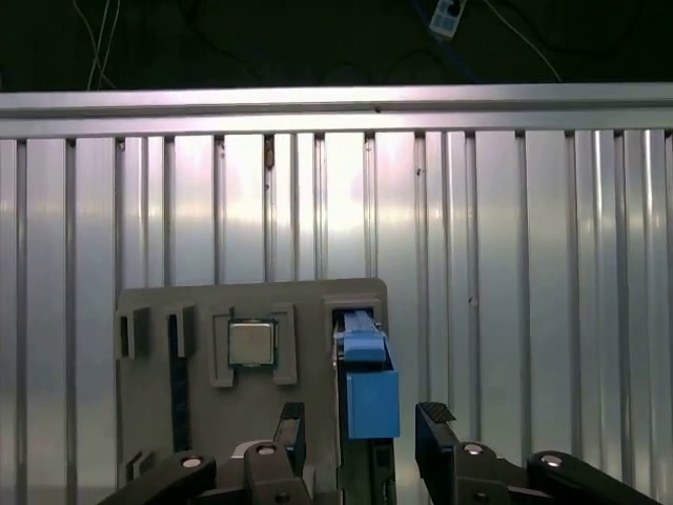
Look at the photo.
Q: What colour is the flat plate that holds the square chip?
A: Grey
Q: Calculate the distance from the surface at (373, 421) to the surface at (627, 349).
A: 10.5 inches
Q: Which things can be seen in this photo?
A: A ridged metal surface, a holder with a square chip and a blue part, black gripper fingers, and some cables in the dark background.
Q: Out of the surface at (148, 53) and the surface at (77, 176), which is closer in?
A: The surface at (77, 176)
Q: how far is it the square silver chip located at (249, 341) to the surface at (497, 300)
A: 7.6 inches
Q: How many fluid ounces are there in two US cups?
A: There are 16 US fluid ounces in two US cups.
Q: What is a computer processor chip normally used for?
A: It carries out the instructions and calculations that make a computer run.
